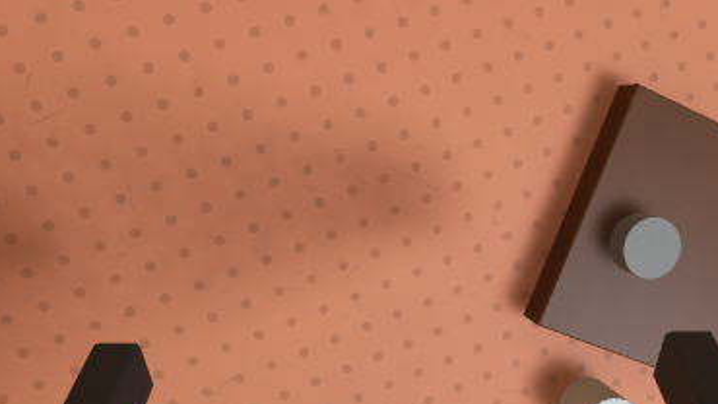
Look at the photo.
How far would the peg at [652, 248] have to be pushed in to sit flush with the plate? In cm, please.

0.8 cm

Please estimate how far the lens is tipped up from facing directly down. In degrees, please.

10°

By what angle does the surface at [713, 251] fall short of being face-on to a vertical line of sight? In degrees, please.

0°

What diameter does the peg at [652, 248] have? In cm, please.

1.7 cm

